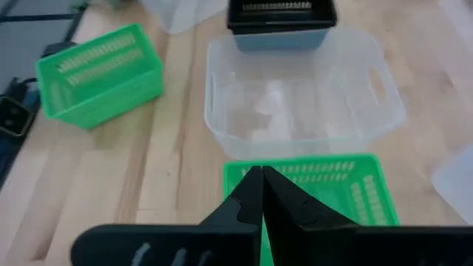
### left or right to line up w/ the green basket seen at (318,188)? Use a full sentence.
Relative to my fingers, the green basket seen at (318,188) is on my right.

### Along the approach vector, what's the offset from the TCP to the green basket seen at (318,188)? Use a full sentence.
Ignoring sideways offset, the green basket seen at (318,188) is ahead of the fingertips along the tool axis by 0.128 m.

